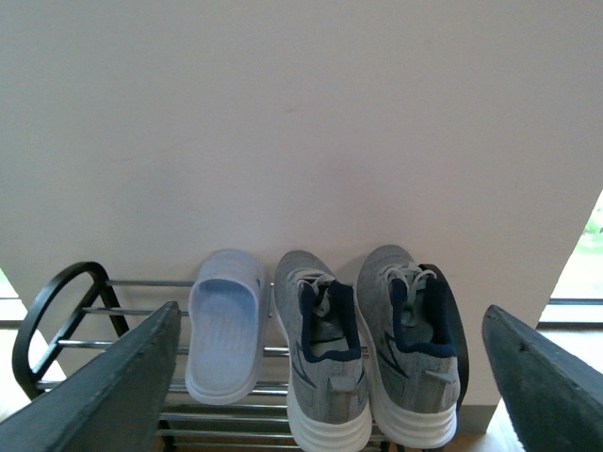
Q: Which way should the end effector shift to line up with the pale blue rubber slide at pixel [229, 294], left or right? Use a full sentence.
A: The lateral correction needed for the pale blue rubber slide at pixel [229, 294] is to the left.
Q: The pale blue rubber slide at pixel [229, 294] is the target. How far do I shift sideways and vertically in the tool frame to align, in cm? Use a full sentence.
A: Move the gripper 10.1 cm to the left and 23.9 cm down.
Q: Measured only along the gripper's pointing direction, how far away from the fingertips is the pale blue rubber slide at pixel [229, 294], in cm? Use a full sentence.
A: Only counting the approach direction, the pale blue rubber slide at pixel [229, 294] is forward of the fingertip plane by 29.6 cm.
